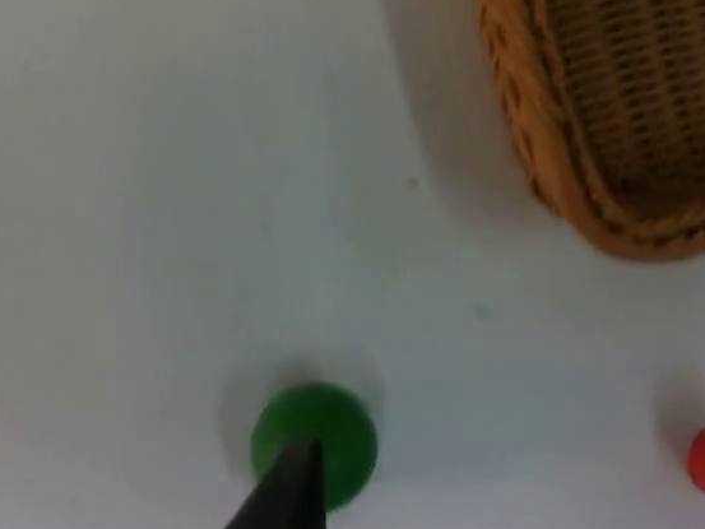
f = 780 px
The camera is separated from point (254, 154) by 12.3 in.
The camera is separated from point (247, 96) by 12.5 in.
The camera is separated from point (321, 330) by 12.1 in.
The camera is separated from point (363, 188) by 12.7 in.
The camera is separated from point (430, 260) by 12.8 in.
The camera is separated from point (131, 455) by 11.1 in.
